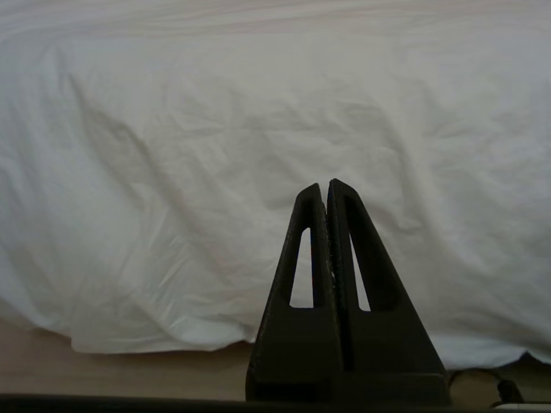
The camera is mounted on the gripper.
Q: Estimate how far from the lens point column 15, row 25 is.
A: about 62.1 cm
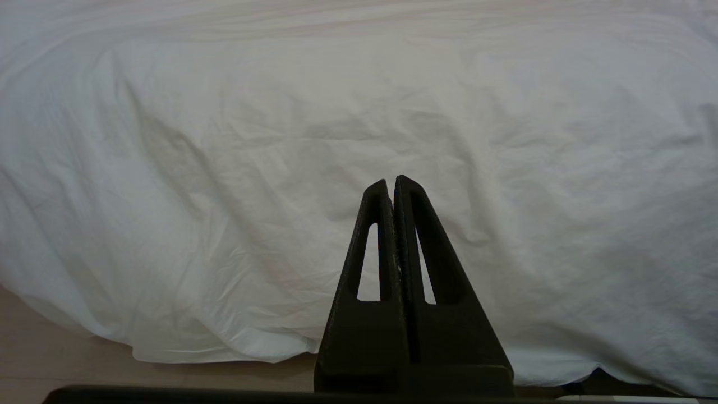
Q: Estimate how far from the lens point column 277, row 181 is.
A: about 43.3 cm
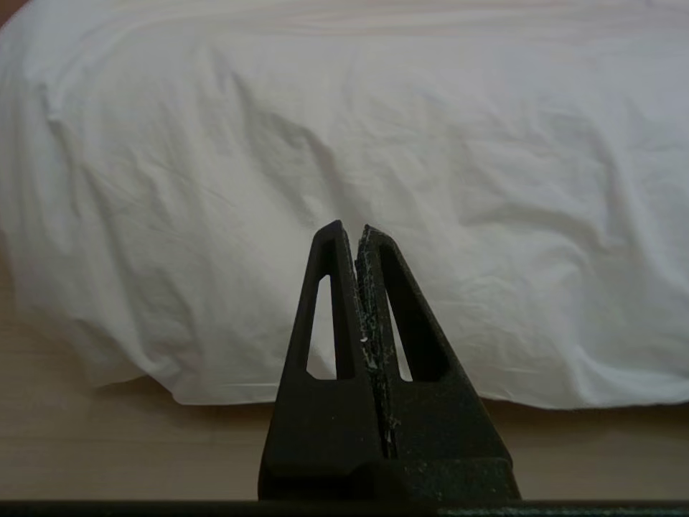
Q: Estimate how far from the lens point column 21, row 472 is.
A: about 73.0 cm
